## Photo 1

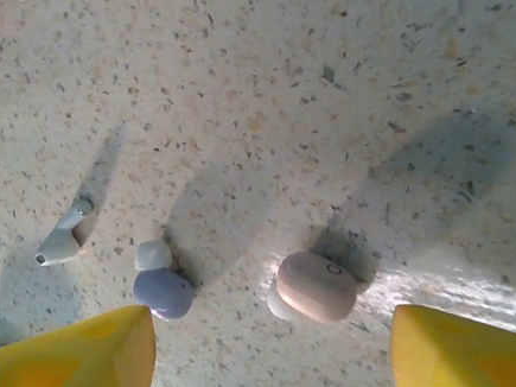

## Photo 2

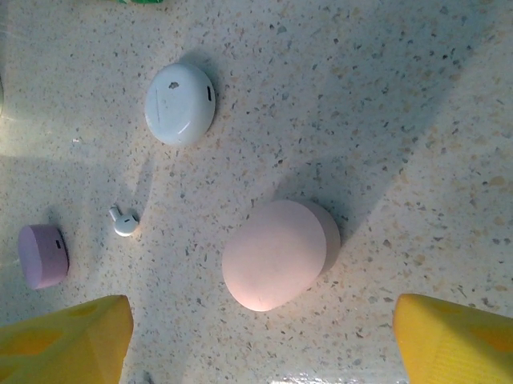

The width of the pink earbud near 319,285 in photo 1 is 1.6 cm.
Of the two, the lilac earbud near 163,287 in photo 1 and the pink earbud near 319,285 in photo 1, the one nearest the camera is the pink earbud.
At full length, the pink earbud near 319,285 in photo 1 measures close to 2.2 cm.
